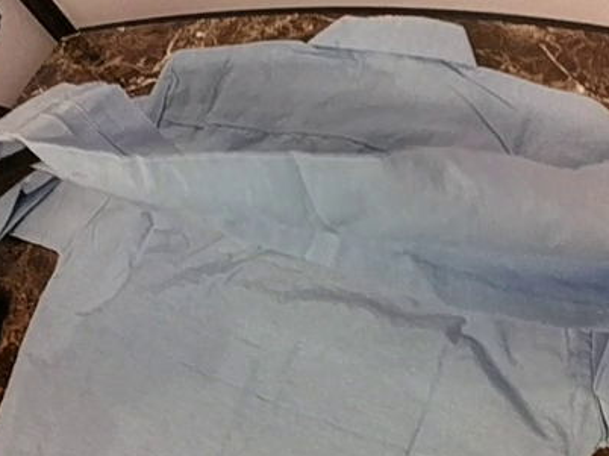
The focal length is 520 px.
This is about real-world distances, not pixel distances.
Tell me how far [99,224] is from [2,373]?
0.567ft

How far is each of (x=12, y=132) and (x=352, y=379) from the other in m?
0.245

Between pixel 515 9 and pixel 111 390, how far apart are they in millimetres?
485

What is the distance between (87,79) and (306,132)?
0.379 meters

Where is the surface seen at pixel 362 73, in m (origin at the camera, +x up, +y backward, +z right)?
(0.128, -0.415, 0.047)

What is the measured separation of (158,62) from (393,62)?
0.296m

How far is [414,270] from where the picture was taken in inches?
12.61

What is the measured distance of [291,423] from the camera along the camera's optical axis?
12.03 inches

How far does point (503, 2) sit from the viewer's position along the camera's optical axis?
17.16 inches

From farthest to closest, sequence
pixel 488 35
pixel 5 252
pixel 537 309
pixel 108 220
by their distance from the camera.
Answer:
pixel 5 252, pixel 108 220, pixel 488 35, pixel 537 309

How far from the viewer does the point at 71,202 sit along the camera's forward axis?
0.496m

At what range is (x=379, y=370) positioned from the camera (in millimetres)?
301

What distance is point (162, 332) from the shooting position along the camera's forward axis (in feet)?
1.227

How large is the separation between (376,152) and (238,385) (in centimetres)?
18.8

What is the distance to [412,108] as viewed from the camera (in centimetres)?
38.2

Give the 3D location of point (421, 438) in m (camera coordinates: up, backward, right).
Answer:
(-0.119, -0.272, 0.065)

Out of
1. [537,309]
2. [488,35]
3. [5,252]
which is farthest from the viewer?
[5,252]

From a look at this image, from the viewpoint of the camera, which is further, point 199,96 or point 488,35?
point 199,96

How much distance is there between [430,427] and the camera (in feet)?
0.898

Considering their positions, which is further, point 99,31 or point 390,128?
point 99,31

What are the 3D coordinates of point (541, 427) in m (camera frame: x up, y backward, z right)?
(-0.110, -0.251, 0.130)

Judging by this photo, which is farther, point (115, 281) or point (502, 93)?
point (115, 281)

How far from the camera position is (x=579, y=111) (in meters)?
0.330
